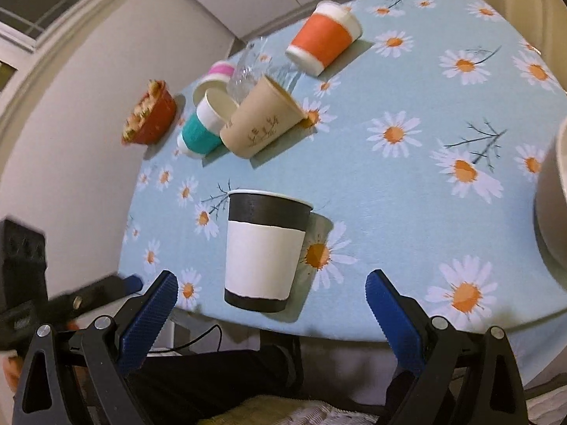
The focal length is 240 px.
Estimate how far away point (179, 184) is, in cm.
38.8
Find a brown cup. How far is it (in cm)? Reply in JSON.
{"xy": [269, 111], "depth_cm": 23.0}
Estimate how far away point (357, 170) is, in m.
0.209
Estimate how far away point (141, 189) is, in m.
0.492
